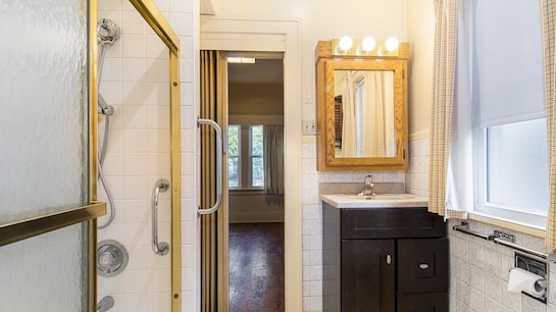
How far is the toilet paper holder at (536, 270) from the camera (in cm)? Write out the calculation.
Edge pixels: (515, 252), (546, 303)
True size ≈ 23.1 cm
Size in the image = √((546 - 515)² + (303 - 252)²) = 60 px
Focal length ≈ 290 px
Distance = focal length · true size / size in the image = 290 · 23.1 / 60 = 111.7 cm
